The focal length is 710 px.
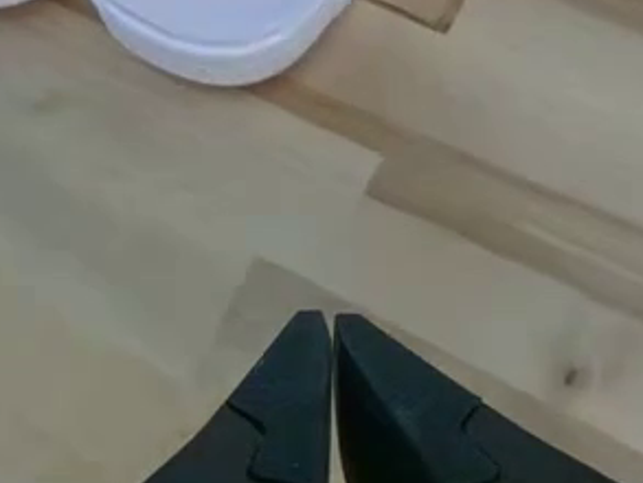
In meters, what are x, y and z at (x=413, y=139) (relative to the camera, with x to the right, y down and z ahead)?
(0.027, -0.031, 0.215)

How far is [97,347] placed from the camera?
0.681ft

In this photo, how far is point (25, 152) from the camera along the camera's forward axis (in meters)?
0.223

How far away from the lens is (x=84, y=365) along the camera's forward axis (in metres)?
0.207

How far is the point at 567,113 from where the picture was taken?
0.700 feet

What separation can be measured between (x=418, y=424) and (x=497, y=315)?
13.6 cm

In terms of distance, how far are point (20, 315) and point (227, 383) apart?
0.067 meters

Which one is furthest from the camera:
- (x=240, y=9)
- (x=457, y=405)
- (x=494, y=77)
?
(x=494, y=77)

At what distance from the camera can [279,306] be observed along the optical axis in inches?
8.15

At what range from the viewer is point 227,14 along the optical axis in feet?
0.642

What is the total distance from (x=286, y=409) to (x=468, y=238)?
0.144 m

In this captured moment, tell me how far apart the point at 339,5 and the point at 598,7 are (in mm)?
80

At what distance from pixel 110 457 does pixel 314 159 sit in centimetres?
10.5

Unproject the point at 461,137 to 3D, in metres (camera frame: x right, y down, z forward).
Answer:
(0.041, -0.031, 0.214)

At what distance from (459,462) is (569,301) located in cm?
14.8

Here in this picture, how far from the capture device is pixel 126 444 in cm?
20.1

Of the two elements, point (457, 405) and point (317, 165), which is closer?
point (457, 405)

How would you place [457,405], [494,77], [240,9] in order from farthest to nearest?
[494,77] → [240,9] → [457,405]

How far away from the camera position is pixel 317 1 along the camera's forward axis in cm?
19.7

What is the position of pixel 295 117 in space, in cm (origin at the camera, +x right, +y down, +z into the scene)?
(-0.8, -3.8, 21.9)

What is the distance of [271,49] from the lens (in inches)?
7.83

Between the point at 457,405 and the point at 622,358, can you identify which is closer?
the point at 457,405

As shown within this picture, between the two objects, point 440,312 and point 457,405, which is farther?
point 440,312
